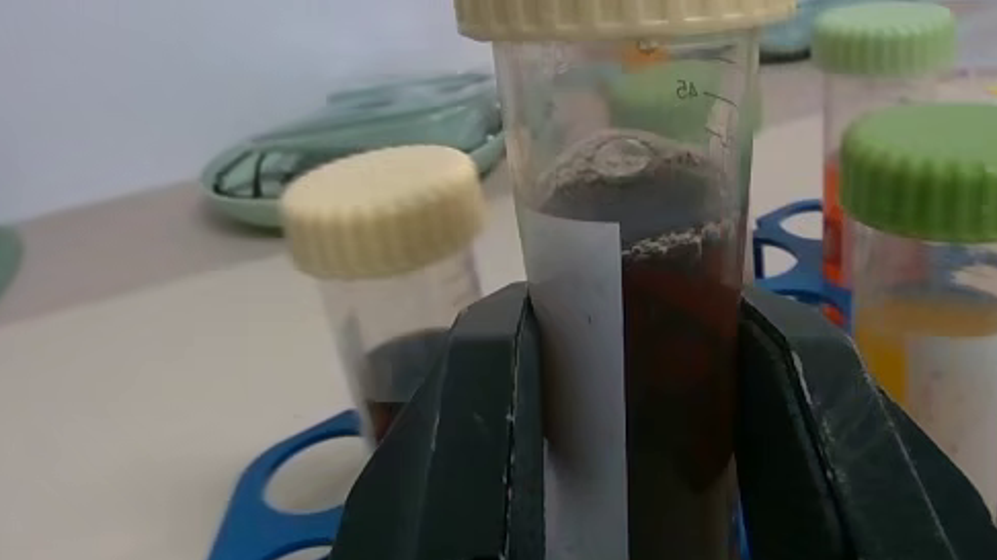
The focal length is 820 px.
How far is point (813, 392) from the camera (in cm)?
7.1
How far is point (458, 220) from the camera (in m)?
0.14
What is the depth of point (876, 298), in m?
0.13
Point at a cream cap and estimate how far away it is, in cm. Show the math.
Position in the image: (384, 212)
Endpoints: (287, 237), (480, 189)
Apparent size = √((480 - 287)² + (237 - 189)²) = 199 px
Real size ≈ 3.5 cm
Depth = focal length × real size / apparent size = 820 × 3.5 / 199 = 14.4 cm
